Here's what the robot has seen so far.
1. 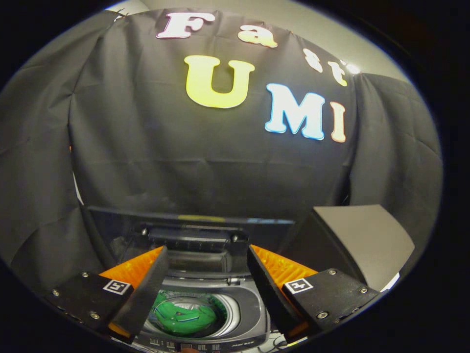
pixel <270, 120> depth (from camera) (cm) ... 75.1
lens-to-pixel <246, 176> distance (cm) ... 81.6
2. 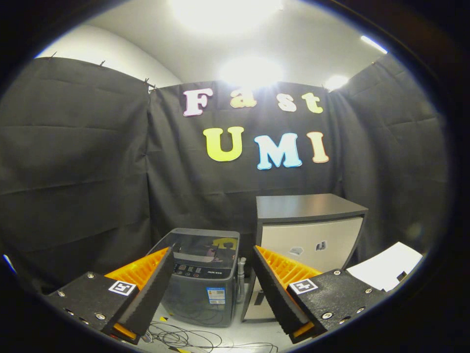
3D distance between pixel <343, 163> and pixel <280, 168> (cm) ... 37.5
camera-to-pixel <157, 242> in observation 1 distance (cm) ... 24.7
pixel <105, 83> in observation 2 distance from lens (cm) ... 45.6
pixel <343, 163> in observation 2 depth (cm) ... 69.7
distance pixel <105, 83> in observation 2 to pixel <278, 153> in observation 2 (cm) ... 94.2
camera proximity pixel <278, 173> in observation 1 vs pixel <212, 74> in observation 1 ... pixel <212, 74> in observation 1
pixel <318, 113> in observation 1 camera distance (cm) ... 79.8
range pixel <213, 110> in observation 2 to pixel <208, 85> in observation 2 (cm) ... 18.6
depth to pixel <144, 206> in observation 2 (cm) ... 60.5
